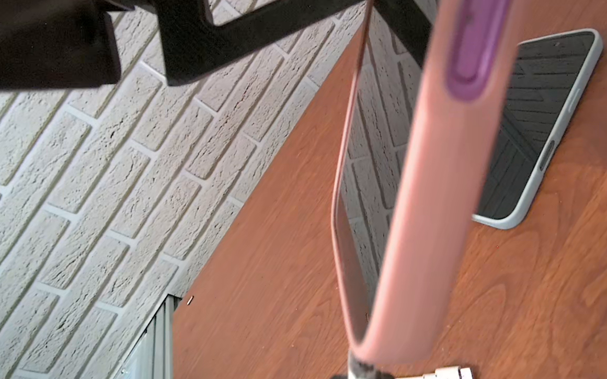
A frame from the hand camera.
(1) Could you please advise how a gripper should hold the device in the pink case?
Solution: Gently by the case edges, avoiding the screen.
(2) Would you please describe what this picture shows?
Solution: A phone-like device in a pink case stands close to the camera above a wooden surface, with another phone lying behind it, a white connector near the bottom, a white brick-patterned wall on the left and black gripper parts at the top.
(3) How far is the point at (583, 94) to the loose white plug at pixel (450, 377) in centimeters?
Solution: 20.0
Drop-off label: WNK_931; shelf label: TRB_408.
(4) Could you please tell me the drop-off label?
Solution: WNK_931
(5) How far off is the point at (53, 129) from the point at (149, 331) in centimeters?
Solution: 35.9
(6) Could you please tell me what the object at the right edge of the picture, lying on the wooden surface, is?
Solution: It looks like a smartphone in a pale case, lying flat with its dark screen facing up.
